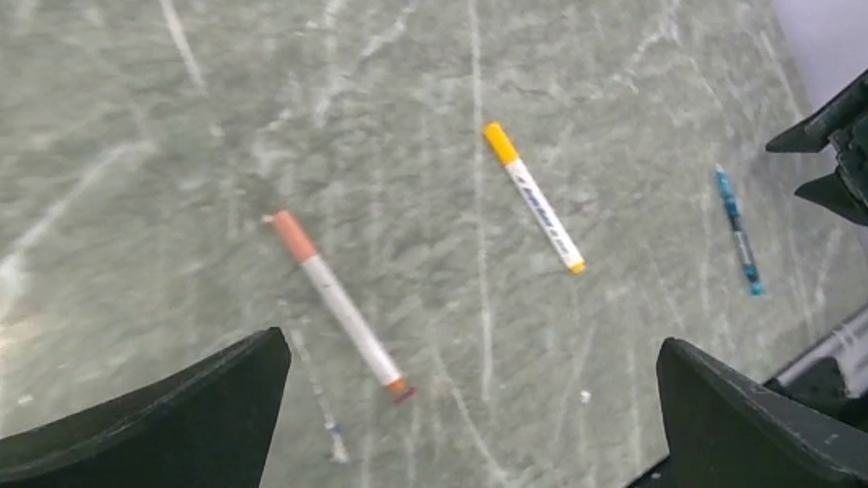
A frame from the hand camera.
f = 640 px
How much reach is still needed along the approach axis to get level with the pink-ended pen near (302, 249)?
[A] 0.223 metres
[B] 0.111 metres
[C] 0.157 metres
[C]
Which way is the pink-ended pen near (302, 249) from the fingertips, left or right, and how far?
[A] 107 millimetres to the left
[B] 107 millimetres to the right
[A]
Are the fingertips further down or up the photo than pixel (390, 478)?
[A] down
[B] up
[B]
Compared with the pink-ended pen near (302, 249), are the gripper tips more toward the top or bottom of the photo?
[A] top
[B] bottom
[B]
